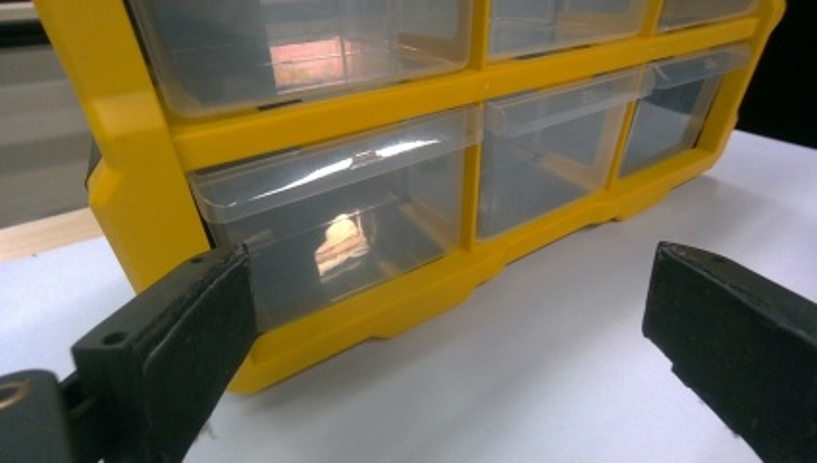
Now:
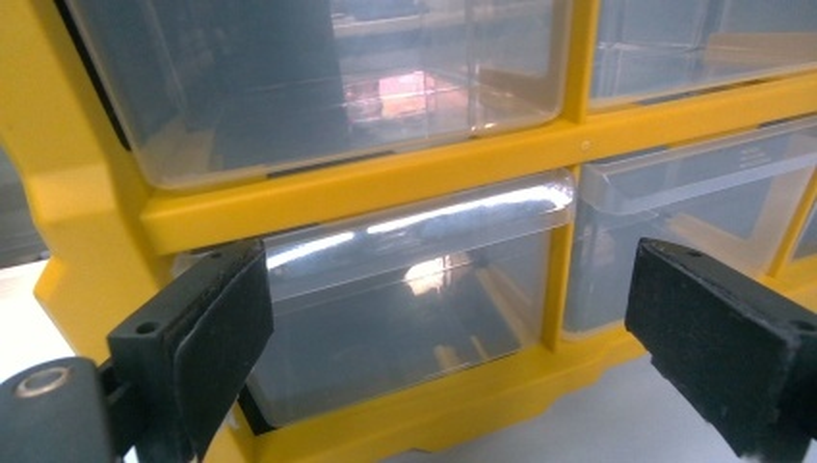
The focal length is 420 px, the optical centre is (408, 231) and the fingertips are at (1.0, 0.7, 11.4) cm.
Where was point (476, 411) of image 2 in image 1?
[417, 302]
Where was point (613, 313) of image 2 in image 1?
[510, 220]
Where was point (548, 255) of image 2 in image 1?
[463, 174]
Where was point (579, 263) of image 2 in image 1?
[485, 179]
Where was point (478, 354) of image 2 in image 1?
[414, 261]
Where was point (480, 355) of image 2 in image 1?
[416, 262]
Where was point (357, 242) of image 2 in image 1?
[330, 160]
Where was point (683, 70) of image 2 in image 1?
[543, 37]
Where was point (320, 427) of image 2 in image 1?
[297, 328]
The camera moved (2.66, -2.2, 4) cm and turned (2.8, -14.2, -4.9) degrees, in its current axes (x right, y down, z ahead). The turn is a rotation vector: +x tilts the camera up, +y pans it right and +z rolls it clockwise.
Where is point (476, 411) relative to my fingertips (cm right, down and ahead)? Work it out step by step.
Same point in image 1: (417, 302)
Lens distortion: small
Corrected for the turn = (417, 302) rotated by (-2.8, 14.2, 4.9) degrees = (517, 331)
Parallax in y = 331 - 411 = -80 px
Pixels from centre = 331 - 231 = 100 px
Depth = (focal length * move down - pixels from centre * move ahead) / parallax = (420 * (-2.2) - 100 * 4) / (-80) = (-924 - 400) / (-80) = -1324 / (-80) = 16.6 cm
Right of the camera = (x - centre x) * depth / focal length = (476 - 408) * 16.6 / 420 = 2.7 cm
Down from the camera = (y - centre y) * depth / focal length = (411 - 231) * 16.6 / 420 = 7.1 cm
Offset = (right, down, depth) - fingertips = (2.7, 7.1, 16.6) - (1.0, 0.7, 11.4) = (1.7, 6.4, 5.2) cm
Between the fingers? no
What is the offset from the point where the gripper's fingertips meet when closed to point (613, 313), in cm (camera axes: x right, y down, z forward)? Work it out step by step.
Same point in image 1: (510, 220)
Lens distortion: small
Corrected for the turn = (510, 220) rotated by (-2.8, 14.2, 4.9) degrees = (630, 255)
Parallax in y = 255 - 313 = -58 px
Pixels from centre = 255 - 231 = 24 px
Depth = (focal length * move down - pixels from centre * move ahead) / parallax = (420 * (-2.2) - 24 * 4) / (-58) = (-924 - 96) / (-58) = -1020 / (-58) = 17.6 cm
Right of the camera = (x - centre x) * depth / focal length = (613 - 408) * 17.6 / 420 = 8.6 cm
Down from the camera = (y - centre y) * depth / focal length = (313 - 231) * 17.6 / 420 = 3.4 cm
Offset = (right, down, depth) - fingertips = (8.6, 3.4, 17.6) - (1.0, 0.7, 11.4) = (7.6, 2.7, 6.2) cm
Between the fingers? no
